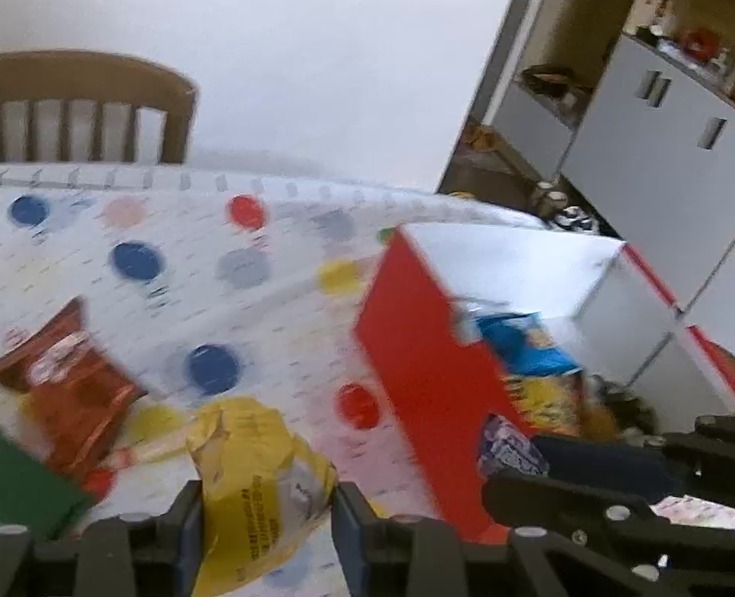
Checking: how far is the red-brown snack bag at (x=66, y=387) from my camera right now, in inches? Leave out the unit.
11

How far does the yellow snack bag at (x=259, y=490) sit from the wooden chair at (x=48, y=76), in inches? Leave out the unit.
30

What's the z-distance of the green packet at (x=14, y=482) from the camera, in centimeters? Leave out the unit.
25

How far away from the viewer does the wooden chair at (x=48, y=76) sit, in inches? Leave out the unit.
26

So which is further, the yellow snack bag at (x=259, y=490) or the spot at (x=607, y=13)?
spot at (x=607, y=13)

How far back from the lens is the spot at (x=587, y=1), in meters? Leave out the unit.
2.58

